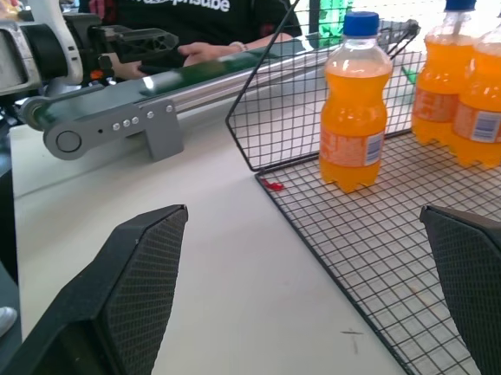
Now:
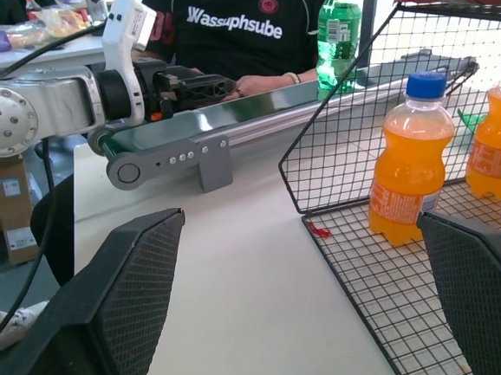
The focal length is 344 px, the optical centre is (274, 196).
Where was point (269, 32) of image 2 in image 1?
[215, 5]
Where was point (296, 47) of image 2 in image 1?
[243, 21]
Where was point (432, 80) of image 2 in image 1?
[366, 16]
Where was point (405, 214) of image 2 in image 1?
[352, 157]
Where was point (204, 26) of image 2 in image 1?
[148, 4]
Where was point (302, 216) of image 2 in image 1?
[255, 173]
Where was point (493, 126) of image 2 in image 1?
[432, 71]
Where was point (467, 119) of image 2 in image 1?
[413, 77]
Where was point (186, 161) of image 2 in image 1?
[131, 127]
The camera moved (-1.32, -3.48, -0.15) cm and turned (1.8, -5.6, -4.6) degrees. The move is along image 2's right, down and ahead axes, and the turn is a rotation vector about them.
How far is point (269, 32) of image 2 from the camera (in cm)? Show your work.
Same point in image 1: (215, 5)
Lens distortion: small
Corrected for the turn = (215, 5) rotated by (-1.8, 5.6, 4.6) degrees = (264, 18)
Disparity in y = 18 - 32 = -14 px
Pixels from centre = 18 - 196 = -178 px
Depth = (focal length · move down - pixels from centre · move ahead) / disparity = (344 · (-3.48) - (-178) · (-0.15)) / (-14) = (-1197.12 - 26.7) / (-14) = -1223.82 / (-14) = 87.4 cm
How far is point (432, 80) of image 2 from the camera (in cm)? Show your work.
Same point in image 1: (366, 16)
Lens distortion: small
Corrected for the turn = (366, 16) rotated by (-1.8, 5.6, 4.6) degrees = (415, 33)
Disparity in y = 33 - 80 = -47 px
Pixels from centre = 33 - 196 = -163 px
Depth = (focal length · move down - pixels from centre · move ahead) / disparity = (344 · (-3.48) - (-163) · (-0.15)) / (-47) = (-1197.12 - 24.45) / (-47) = -1221.57 / (-47) = 26.0 cm
